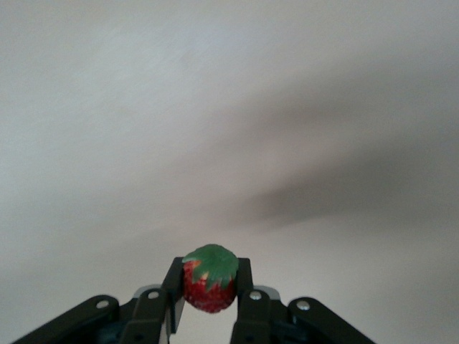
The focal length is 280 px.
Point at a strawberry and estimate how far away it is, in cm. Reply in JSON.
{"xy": [209, 285], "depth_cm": 13.0}
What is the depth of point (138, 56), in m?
0.22
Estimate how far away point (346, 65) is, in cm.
20.8
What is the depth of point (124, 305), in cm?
11.9
